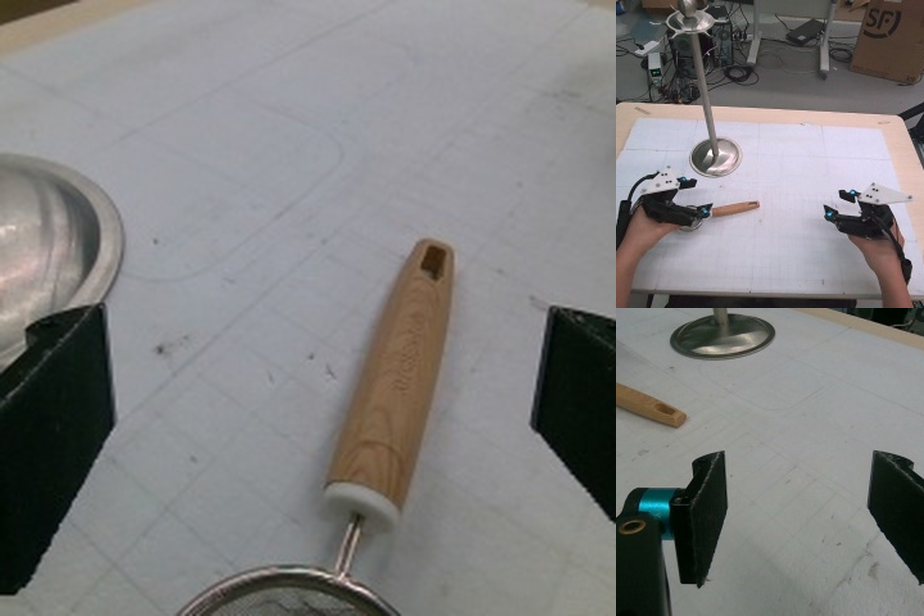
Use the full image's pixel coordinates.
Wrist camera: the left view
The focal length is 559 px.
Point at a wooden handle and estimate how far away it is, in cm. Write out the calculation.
Location: (396, 380)
Edges: (364, 369), (435, 389)
Size in pixels = √((435 − 364)² + (389 − 369)²) = 74 px
Physical size ≈ 2.3 cm
Depth = focal length × physical size / size in pixels = 559 × 2.3 / 74 = 17.4 cm
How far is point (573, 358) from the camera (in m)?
0.089
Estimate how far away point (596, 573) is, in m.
0.150
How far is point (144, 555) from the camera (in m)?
0.148
